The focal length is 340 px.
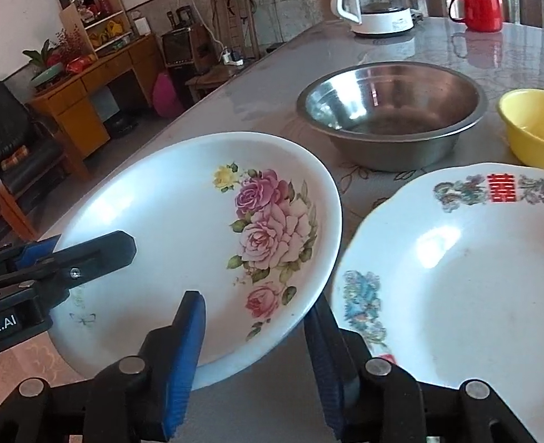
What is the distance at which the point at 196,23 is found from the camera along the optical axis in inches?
88.60

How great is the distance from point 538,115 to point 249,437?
368mm

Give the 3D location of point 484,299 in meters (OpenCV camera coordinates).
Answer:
(0.122, 0.045, 0.164)

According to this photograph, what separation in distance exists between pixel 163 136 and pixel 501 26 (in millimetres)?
701

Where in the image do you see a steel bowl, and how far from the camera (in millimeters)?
(392, 116), 326 millimeters

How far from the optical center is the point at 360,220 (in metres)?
0.248

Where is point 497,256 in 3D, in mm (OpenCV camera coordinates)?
(137, 22, 174)

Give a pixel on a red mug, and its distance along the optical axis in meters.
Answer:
[481, 10], 0.498 meters

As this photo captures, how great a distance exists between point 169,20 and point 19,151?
1601 mm

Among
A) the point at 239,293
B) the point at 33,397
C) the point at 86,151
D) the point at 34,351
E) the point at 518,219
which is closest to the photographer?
the point at 33,397

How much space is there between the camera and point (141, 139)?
2560 millimetres

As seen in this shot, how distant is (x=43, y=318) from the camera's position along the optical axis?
0.096m

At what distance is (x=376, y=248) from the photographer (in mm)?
176

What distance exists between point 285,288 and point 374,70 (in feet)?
0.953

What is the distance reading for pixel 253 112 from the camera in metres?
0.441

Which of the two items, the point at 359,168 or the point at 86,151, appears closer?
the point at 359,168

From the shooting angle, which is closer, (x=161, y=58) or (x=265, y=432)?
(x=265, y=432)

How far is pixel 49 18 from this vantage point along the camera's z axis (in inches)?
83.96

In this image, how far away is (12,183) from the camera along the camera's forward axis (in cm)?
186.9
